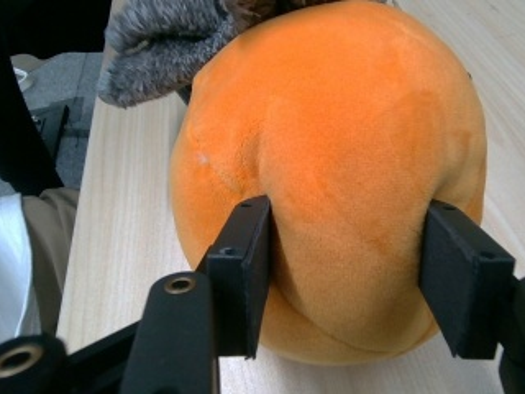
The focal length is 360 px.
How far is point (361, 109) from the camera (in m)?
0.087
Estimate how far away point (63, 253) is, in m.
0.283
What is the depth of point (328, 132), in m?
0.087
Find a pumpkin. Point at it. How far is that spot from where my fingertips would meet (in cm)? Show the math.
Where the fingertips would meet: pixel (336, 217), depth: about 11.2 cm
Pumpkin: pixel (330, 164), depth: about 8.6 cm
Forward = object depth - fingertip depth = 8.6 - 11.2 = -2.6 cm
Right of the fingertips: about -0.3 cm
Down from the fingertips: about -1.4 cm
Distance = sqrt(forward^2 + right^2 + down^2) = sqrt((-2.6)^2 + (-0.3)^2 + (-1.4)^2) = 3.0 cm
